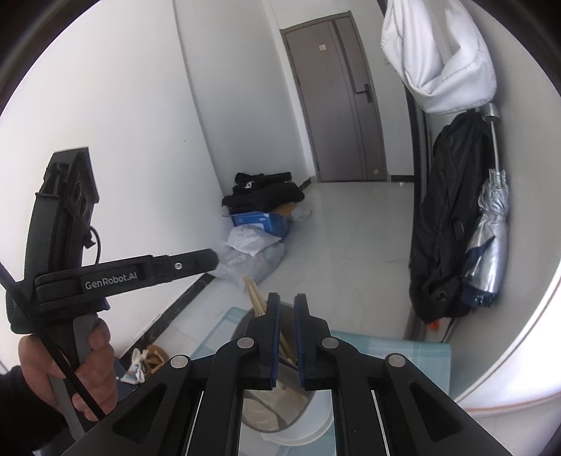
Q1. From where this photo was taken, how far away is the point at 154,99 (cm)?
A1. 80.0

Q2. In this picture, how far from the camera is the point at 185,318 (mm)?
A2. 1035

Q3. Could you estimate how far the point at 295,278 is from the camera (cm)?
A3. 114.0

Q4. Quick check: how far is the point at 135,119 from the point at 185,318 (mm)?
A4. 1081

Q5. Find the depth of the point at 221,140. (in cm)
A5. 129.7

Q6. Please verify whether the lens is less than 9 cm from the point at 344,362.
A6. yes

